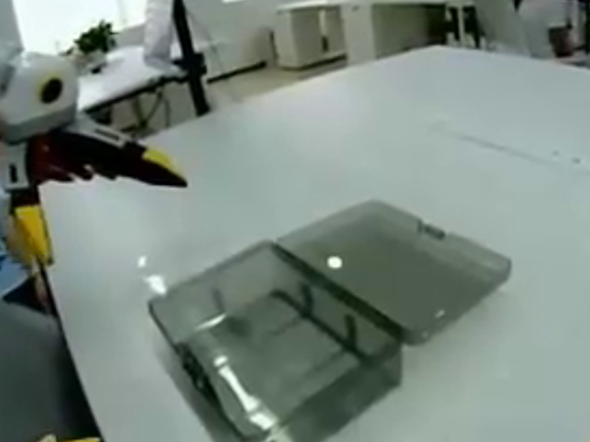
Q: Now determine: pixel (263, 39) or the box seen at (321, 313), which is farther from the camera?
A: Pixel (263, 39) is further.
Q: Next, the distance between the box seen at (321, 313) and pixel (3, 141). I need it in metres.
A: Close to 0.301 m.
Q: Where along the depth axis is pixel (3, 141), counting from the camera? I need it in metres.
A: It's roughly 0.323 m from the lens.
Q: Distance between pixel (319, 341) and pixel (263, 39) please
I need it in metres.
A: approx 5.325 m
